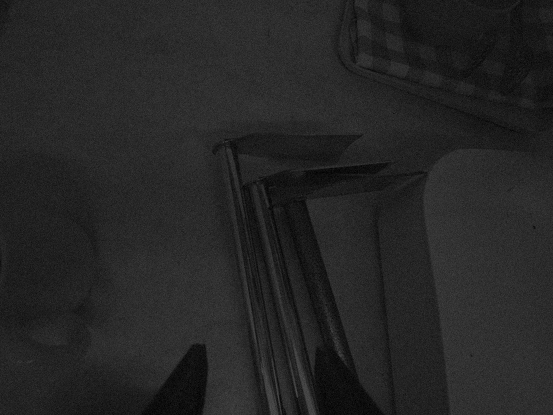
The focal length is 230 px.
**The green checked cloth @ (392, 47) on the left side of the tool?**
no

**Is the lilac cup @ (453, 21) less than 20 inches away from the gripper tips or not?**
yes

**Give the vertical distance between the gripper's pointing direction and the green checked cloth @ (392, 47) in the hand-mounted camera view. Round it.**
5 inches up

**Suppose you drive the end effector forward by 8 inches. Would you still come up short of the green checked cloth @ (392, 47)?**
yes

